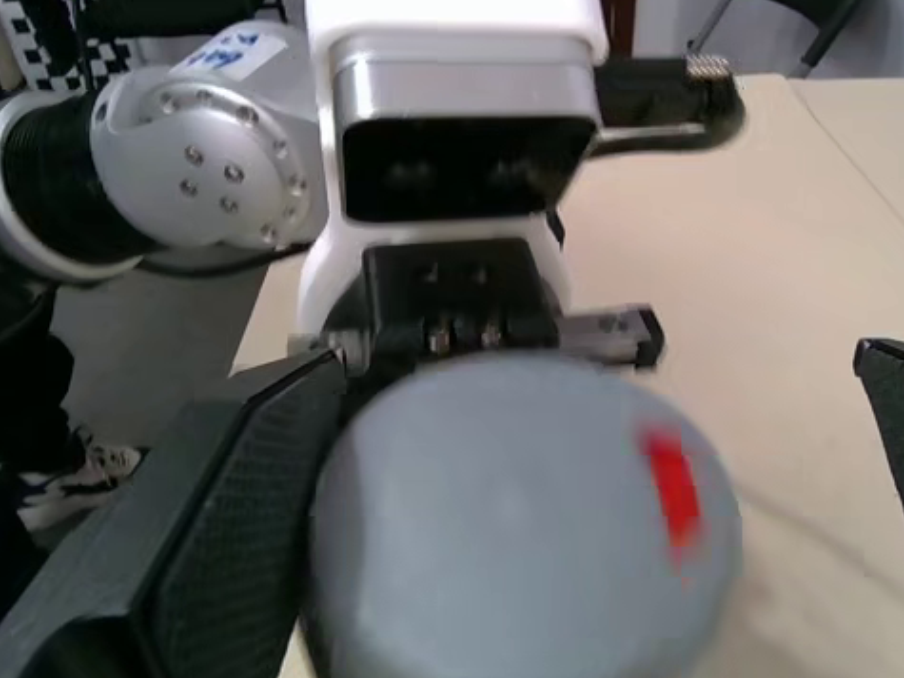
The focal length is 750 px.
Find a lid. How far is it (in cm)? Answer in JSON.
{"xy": [503, 549], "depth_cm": 7.5}
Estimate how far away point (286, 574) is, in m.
0.077
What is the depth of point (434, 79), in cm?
10.8
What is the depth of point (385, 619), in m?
0.070
